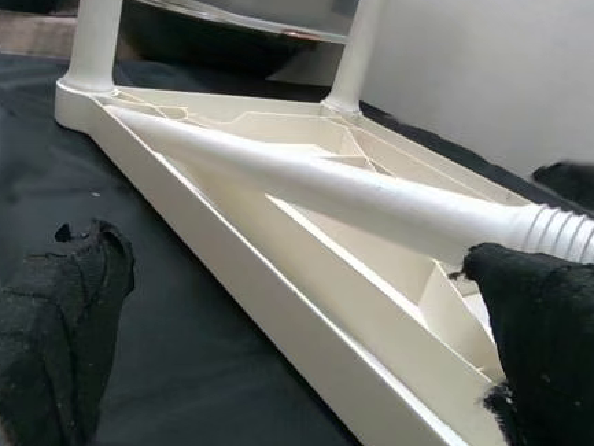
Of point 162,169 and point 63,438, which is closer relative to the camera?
point 63,438

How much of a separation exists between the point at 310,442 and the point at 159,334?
8.7 cm

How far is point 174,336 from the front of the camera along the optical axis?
10.74 inches

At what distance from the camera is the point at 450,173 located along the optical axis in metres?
0.605

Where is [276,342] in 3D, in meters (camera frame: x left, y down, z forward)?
(0.011, 0.062, 0.294)

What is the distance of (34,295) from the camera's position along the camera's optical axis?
70mm

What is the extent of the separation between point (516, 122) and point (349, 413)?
650 millimetres

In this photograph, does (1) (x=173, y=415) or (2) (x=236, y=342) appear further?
(2) (x=236, y=342)

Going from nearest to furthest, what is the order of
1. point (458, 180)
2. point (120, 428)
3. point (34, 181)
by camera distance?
point (120, 428) < point (34, 181) < point (458, 180)

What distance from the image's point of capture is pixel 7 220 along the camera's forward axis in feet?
1.032

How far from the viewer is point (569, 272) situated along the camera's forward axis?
8.2cm

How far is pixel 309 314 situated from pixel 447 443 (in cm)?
8.5

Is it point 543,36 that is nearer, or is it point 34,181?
point 34,181

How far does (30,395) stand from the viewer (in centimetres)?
6.2

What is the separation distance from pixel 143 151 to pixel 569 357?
0.363m

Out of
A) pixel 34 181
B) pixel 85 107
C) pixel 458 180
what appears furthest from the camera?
pixel 458 180

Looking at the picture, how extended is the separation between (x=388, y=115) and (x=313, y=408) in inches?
27.67

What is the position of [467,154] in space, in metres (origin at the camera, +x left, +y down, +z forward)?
(-0.244, -0.100, 0.810)

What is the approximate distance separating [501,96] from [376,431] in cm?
67.1

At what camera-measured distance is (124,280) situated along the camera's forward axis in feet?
0.314

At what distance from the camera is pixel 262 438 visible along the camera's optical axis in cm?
23.2

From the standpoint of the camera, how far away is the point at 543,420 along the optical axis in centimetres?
8.1

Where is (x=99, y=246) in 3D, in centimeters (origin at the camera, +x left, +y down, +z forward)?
(3.1, 0.4, 8.7)
